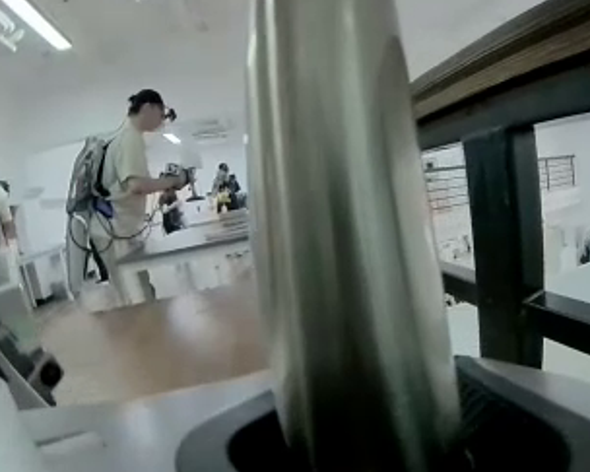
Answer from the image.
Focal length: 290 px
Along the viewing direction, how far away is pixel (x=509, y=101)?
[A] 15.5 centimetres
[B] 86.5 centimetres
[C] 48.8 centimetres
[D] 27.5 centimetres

A

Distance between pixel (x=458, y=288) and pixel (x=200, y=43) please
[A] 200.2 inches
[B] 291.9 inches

A

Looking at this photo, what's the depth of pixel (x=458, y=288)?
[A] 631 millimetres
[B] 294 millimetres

B

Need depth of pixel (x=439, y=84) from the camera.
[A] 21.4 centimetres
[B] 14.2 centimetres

A

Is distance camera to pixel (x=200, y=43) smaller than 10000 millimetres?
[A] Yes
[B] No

A

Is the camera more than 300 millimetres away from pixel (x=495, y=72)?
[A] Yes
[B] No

B

